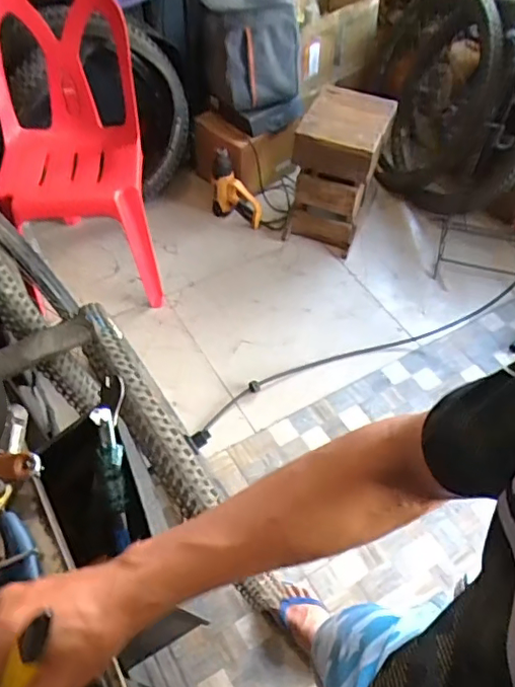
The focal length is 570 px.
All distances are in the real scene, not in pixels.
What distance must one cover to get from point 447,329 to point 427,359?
11.5 cm

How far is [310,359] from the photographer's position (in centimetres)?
169.0

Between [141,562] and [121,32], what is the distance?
1576 mm

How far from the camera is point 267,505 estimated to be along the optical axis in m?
0.413

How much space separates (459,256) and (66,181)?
4.104ft

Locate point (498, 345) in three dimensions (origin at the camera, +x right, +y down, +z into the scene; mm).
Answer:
(718, 6, 1703)

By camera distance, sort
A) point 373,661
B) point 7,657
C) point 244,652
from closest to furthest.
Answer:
point 7,657 → point 373,661 → point 244,652

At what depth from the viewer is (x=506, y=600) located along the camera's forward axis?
0.942ft

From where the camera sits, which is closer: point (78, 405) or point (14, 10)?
point (78, 405)

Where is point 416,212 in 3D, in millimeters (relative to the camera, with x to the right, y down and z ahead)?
(566, -467, 2062)

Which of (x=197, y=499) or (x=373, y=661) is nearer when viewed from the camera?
(x=373, y=661)

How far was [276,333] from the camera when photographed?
1761 mm

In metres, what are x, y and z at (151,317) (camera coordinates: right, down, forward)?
(-0.332, -0.080, 1.801)

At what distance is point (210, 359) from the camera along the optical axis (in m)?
1.718

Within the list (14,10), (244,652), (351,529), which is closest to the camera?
(351,529)

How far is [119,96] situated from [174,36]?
0.328 m

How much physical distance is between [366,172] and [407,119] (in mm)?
513

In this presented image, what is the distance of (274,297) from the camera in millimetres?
1860

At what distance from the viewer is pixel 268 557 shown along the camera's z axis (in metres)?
0.403

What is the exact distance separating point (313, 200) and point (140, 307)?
654 mm

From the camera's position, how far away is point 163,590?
0.387 metres

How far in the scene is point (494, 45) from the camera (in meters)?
2.031

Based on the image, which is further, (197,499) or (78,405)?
(78,405)
